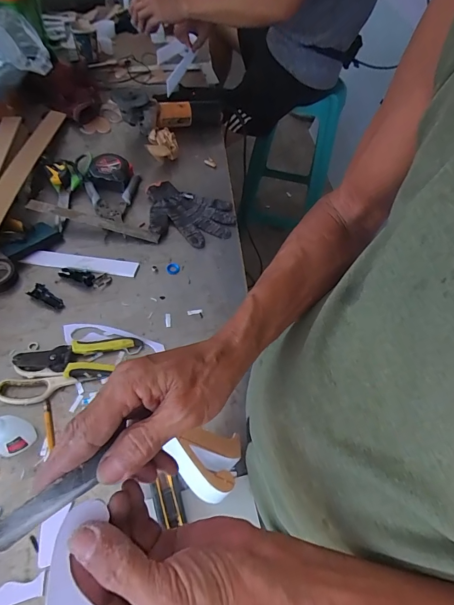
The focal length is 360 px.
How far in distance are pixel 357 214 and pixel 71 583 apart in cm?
36.9

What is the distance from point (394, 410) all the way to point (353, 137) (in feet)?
4.830

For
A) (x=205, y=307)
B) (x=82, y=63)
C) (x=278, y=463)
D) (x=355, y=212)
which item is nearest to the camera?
(x=278, y=463)

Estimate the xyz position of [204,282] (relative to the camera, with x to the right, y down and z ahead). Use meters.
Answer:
(-0.041, -0.036, 0.634)

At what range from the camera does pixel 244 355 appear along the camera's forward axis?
0.907 feet

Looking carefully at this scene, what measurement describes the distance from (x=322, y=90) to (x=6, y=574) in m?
1.388

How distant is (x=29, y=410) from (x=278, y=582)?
16.06 inches

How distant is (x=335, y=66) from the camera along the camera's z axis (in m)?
1.123

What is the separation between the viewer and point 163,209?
2.342 ft

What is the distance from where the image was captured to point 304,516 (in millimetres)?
299

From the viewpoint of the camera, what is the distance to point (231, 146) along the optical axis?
1.282 metres

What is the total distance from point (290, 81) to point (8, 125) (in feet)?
2.700

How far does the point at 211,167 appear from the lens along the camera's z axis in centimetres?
83.6

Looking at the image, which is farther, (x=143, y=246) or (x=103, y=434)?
(x=143, y=246)

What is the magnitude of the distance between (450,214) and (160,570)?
26.3 centimetres

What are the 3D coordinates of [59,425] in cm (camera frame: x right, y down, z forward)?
(-22.5, 16.3, 48.6)

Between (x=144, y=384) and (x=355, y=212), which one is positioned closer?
(x=144, y=384)

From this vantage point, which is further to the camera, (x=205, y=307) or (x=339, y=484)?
(x=205, y=307)

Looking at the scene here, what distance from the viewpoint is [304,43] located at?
3.553ft

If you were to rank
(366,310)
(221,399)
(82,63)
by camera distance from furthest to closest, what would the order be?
(82,63) → (366,310) → (221,399)

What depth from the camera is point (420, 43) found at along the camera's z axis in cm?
24.5

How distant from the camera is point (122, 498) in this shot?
0.235 m

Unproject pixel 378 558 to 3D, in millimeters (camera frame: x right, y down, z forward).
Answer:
(104, 176, 254)
